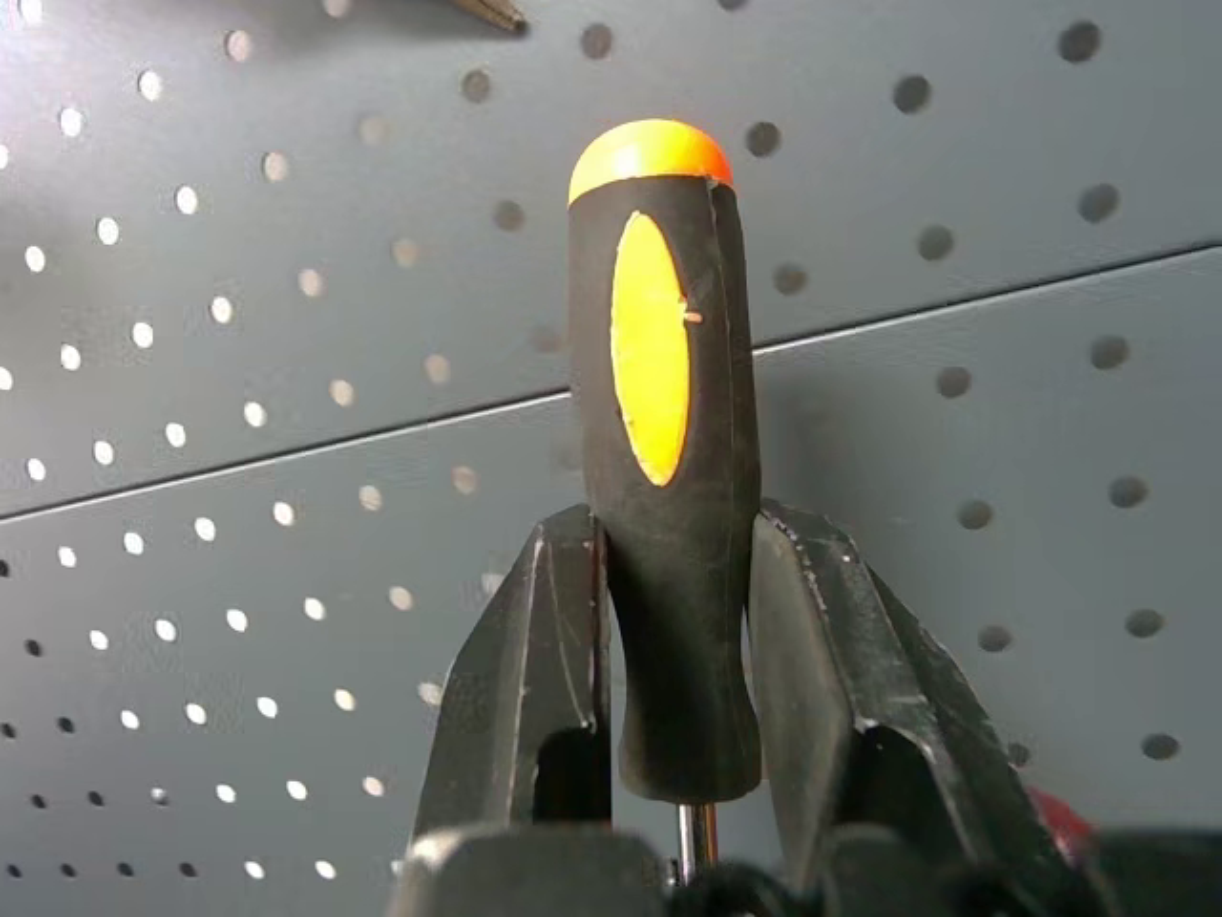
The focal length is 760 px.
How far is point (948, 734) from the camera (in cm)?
6.2
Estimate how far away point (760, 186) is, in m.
0.142
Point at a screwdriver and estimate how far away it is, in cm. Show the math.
Pixel: (663, 386)
Edge pixels: (592, 505), (758, 493)
Span in pixels = sqrt((758 - 592)^2 + (505 - 493)^2) = 166 px
Physical span: about 2.0 cm
Depth = focal length * physical span / span in pixels = 760 * 2.0 / 166 = 9.2 cm
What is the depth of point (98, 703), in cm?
21.0
